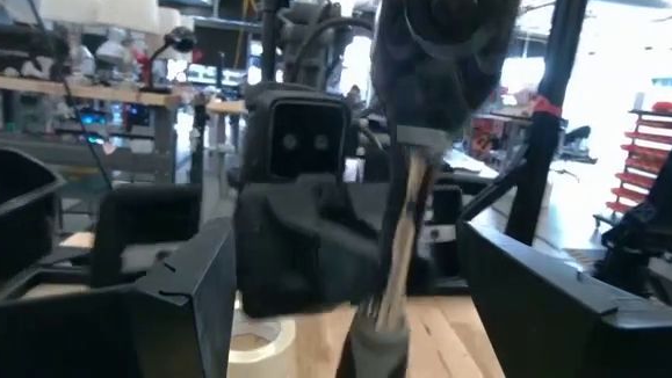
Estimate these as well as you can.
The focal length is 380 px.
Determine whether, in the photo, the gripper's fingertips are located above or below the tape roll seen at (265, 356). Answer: above
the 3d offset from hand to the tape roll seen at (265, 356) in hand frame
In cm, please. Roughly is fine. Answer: left by 9, down by 25 and forward by 20
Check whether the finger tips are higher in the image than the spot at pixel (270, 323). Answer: yes
